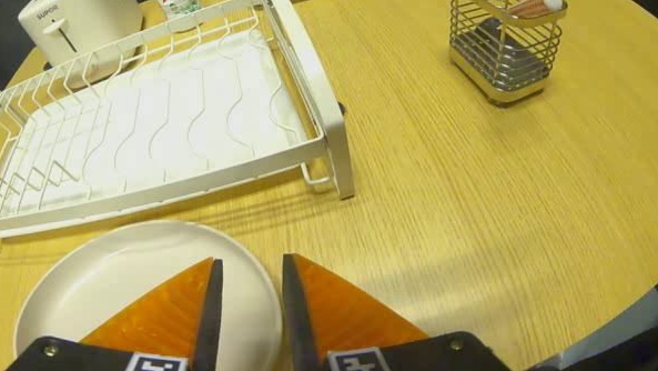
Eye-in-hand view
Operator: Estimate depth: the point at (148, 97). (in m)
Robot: Approximately 0.363 m
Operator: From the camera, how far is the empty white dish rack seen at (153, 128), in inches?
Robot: Approximately 13.0 in
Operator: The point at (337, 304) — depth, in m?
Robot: Approximately 0.117 m
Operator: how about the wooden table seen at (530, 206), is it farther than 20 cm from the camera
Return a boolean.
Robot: True
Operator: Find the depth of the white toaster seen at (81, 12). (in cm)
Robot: Approximately 33.1 cm
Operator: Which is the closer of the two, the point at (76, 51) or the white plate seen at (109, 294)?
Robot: The white plate seen at (109, 294)
